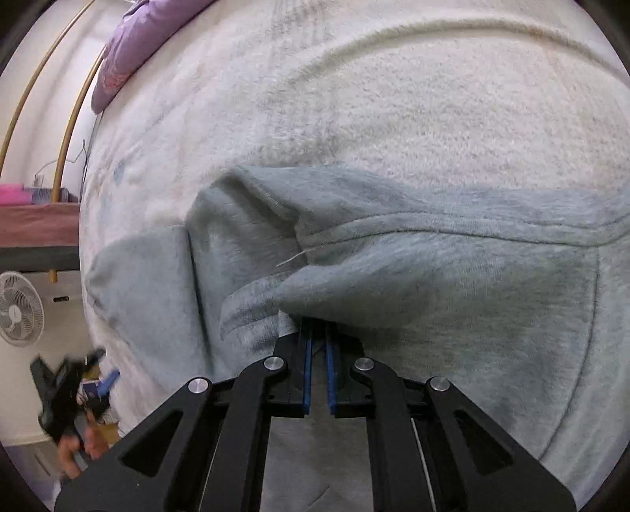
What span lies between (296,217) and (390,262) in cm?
5.0

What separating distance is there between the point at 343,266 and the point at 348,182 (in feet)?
0.131

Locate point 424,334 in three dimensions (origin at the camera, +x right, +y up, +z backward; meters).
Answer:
(0.049, -0.036, -0.103)

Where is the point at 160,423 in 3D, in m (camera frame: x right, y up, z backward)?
(-0.048, -0.050, -0.048)

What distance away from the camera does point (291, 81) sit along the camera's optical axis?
0.468 ft

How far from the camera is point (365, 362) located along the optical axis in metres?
0.079

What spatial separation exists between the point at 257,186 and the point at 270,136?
5.5 cm

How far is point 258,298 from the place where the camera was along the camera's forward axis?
0.411 feet

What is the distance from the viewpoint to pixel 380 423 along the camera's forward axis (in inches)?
2.07

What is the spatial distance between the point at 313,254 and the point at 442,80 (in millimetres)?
133

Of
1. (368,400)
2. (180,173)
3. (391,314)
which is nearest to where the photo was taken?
(368,400)

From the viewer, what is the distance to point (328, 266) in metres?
0.102

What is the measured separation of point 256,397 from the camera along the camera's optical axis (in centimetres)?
6.2

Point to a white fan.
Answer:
(20, 311)

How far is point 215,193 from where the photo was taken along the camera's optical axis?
14.2 cm

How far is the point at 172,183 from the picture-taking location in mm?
197

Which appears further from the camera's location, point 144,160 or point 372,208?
point 144,160

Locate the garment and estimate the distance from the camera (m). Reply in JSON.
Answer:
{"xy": [433, 292], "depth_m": 0.088}

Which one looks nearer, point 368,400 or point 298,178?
point 368,400
